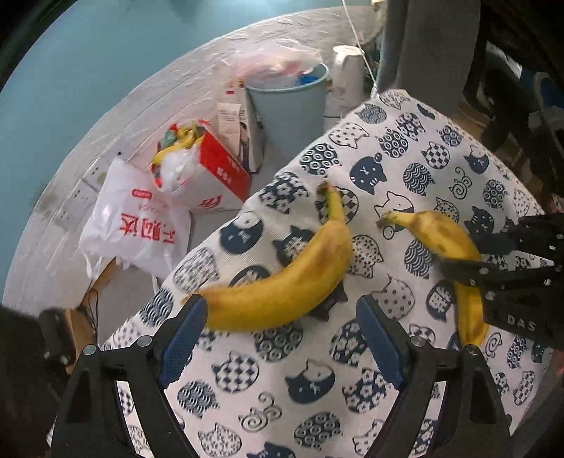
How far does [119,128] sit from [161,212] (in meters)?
0.27

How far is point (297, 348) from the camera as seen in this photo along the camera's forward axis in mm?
155

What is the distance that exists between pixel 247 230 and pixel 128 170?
508 mm

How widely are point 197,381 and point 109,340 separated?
0.11 meters

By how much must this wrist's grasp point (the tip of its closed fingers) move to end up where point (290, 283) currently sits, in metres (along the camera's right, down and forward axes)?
(0.007, -0.005, 0.010)

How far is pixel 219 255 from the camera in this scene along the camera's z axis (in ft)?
0.56

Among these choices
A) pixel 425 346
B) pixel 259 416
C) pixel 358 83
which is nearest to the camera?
pixel 425 346

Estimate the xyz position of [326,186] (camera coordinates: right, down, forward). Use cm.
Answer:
(3.9, -4.4, 17.7)

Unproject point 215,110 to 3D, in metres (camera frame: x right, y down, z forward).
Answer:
(-0.196, -0.386, 0.551)

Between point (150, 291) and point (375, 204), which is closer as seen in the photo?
point (375, 204)

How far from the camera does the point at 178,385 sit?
14.4cm

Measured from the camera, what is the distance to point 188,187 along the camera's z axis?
0.42 m

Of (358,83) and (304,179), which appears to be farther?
(358,83)

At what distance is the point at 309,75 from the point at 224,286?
0.55 meters

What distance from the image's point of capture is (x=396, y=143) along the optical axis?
0.19 m

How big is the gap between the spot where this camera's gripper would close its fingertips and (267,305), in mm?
15

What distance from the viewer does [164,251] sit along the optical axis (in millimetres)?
519

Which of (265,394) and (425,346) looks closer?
(425,346)

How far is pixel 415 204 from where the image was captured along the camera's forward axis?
18.1cm

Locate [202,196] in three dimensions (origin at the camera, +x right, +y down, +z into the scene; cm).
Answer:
(-18.2, -9.7, 47.4)

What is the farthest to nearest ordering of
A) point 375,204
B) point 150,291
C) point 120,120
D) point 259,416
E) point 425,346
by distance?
point 150,291 → point 120,120 → point 375,204 → point 259,416 → point 425,346

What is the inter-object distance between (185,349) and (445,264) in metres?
0.19

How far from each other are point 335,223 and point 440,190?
0.441ft

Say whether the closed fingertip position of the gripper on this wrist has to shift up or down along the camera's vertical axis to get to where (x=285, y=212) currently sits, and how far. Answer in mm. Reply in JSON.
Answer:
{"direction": "up", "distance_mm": 56}

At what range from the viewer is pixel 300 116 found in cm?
52.6

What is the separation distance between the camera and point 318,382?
14.3 cm

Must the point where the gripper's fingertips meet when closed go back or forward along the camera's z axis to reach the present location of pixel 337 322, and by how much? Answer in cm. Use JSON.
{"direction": "forward", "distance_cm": 2.9}
